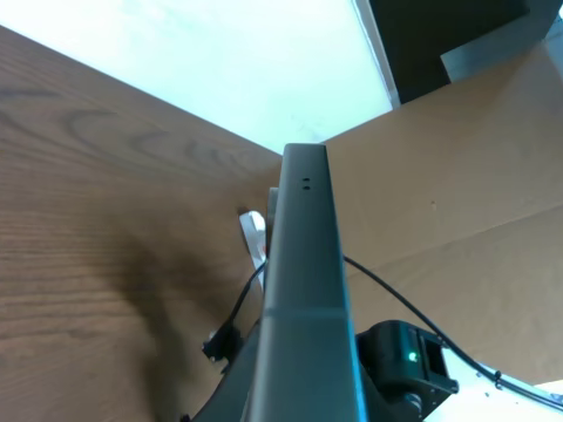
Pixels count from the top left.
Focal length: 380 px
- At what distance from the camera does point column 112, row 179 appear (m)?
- about 0.503 metres
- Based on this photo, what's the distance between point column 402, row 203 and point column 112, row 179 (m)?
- about 0.751 metres
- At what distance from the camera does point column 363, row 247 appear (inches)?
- about 41.2 inches
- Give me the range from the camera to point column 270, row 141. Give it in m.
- about 1.036 metres
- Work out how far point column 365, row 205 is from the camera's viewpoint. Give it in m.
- about 1.058 metres
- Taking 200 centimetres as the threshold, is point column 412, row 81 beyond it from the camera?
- no
